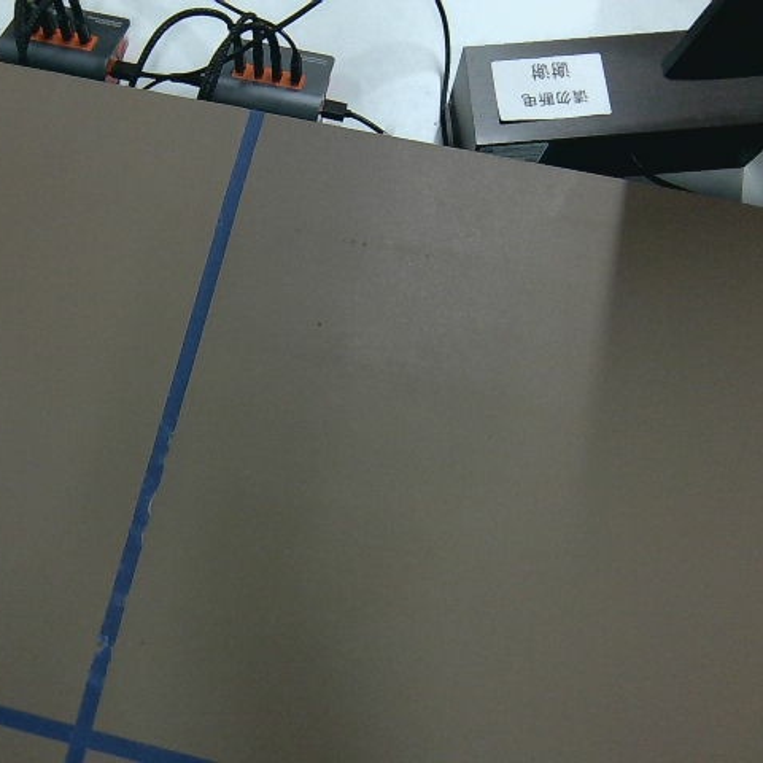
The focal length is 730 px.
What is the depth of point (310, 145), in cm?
48.8
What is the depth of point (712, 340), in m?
0.454
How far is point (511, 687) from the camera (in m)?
0.414
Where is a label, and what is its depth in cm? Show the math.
Location: (555, 86)
Opposite edges: (496, 92), (606, 83)
Span in pixels = √((606 - 496)² + (92 - 83)²) = 110 px
True span ≈ 7.9 cm
Distance from the camera = focal length × true span / span in pixels = 730 × 7.9 / 110 = 52.4 cm
